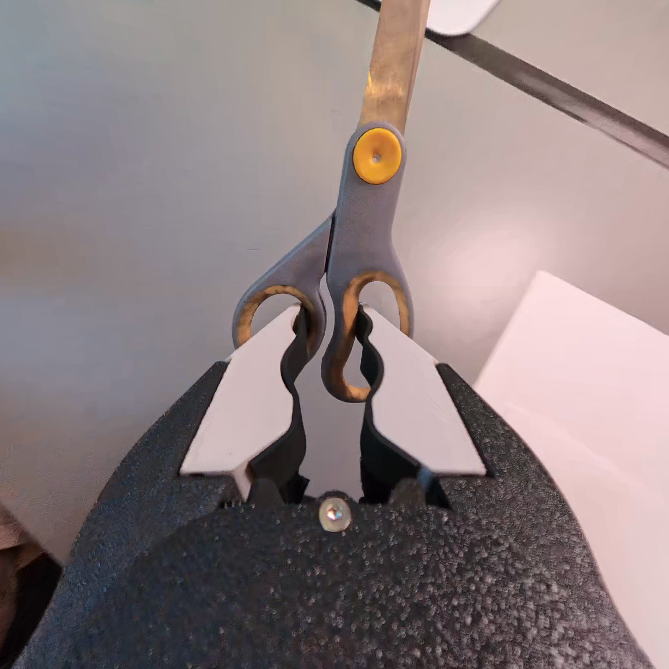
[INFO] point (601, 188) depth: 10 inches
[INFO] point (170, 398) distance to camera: 10 inches
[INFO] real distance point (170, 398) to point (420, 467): 10 inches
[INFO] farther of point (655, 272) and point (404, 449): point (655, 272)
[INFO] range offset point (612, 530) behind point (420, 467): 6 inches
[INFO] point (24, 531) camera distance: 9 inches
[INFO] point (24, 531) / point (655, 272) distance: 23 inches
